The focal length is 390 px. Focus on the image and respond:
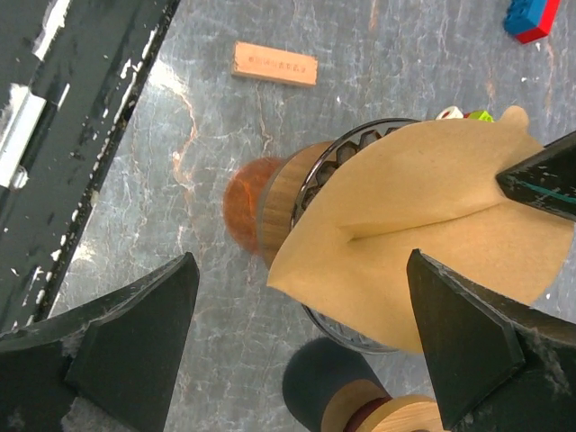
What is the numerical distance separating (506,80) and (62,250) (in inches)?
19.42

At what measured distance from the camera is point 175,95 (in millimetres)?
326

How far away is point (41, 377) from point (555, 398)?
82 millimetres

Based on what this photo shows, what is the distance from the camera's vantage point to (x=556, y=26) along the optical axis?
18.47 inches

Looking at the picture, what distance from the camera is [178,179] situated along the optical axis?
1.090 ft

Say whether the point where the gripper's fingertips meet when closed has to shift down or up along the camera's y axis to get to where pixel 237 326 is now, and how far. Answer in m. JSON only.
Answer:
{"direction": "down", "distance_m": 0.085}

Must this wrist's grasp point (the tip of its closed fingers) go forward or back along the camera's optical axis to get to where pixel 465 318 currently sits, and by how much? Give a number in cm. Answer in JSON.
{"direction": "back", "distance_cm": 5.6}

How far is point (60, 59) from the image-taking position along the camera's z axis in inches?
11.55

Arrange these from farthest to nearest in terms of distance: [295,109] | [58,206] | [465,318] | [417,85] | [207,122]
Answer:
[417,85] → [295,109] → [207,122] → [58,206] → [465,318]

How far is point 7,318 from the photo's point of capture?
0.299 m

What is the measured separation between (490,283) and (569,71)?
18.79 inches

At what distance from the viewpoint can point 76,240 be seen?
1.018 ft

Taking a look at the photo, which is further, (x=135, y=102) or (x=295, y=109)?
(x=295, y=109)

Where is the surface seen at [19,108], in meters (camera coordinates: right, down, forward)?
(-0.193, -0.077, 0.287)

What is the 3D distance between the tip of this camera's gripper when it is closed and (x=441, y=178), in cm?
7.6

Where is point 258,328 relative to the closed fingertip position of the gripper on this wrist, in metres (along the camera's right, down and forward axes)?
(-0.033, 0.090, 0.220)

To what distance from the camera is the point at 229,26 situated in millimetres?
334

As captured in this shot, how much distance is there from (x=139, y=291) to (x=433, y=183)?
130mm

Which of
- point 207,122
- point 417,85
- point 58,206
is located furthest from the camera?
point 417,85

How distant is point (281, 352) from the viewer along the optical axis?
0.380 meters

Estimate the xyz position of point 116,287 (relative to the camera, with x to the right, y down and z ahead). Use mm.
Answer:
(-139, 58, 323)

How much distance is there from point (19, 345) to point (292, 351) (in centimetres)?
33.9

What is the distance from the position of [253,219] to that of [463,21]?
321 millimetres

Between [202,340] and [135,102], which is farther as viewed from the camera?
[202,340]

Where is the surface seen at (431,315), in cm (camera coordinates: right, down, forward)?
(4.5, 3.1, 11.9)

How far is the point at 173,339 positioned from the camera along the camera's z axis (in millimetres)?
122

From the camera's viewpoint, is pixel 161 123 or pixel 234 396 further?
pixel 234 396
